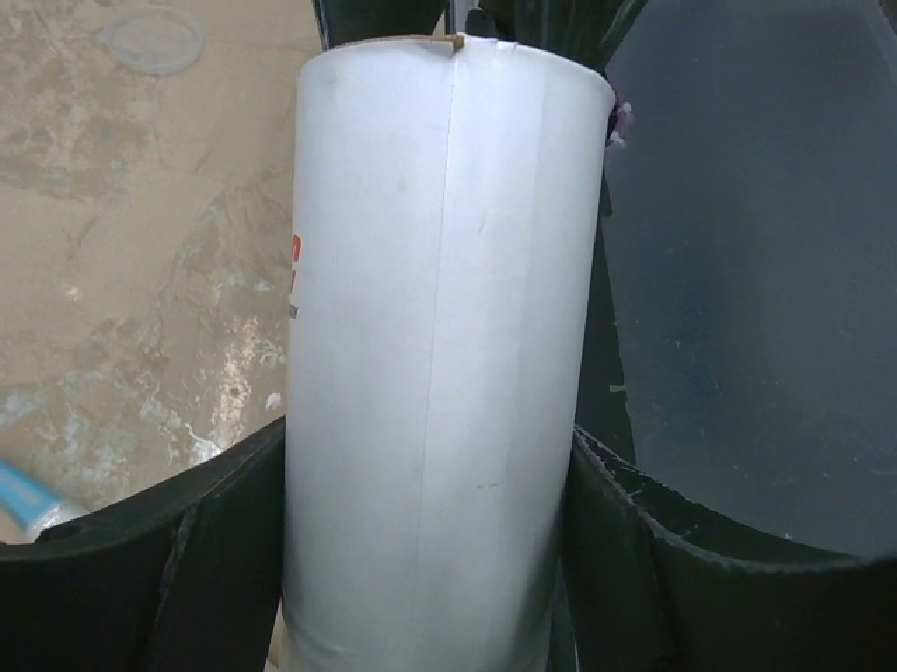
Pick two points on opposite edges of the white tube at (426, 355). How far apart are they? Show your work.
True size ≈ 5.4 cm
Endpoints: (291, 350), (579, 361)
Size in pixels = √((579 − 291)² + (361 − 350)²) = 288 px
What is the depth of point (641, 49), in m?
0.528
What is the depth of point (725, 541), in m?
0.071
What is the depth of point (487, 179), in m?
0.086
